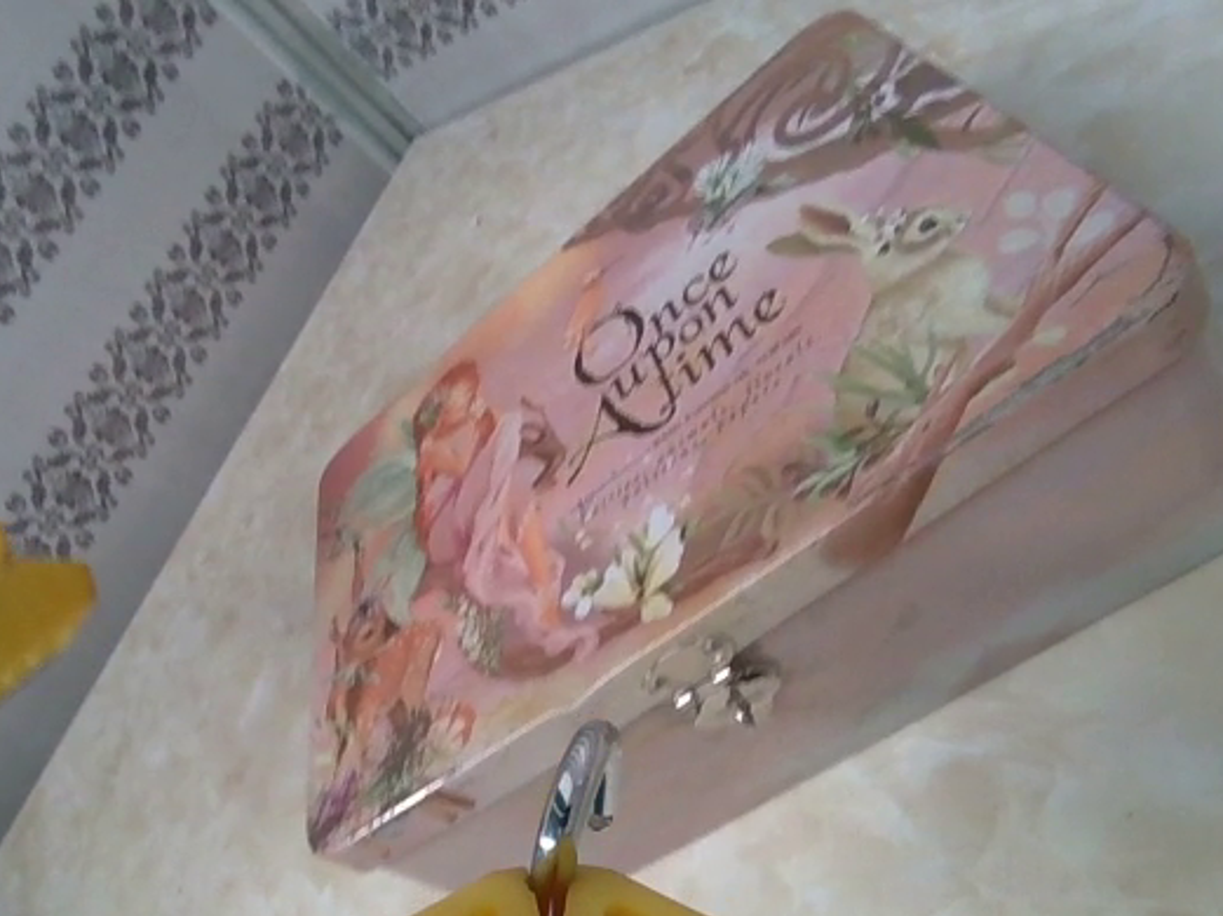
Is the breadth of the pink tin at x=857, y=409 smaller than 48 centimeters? Yes
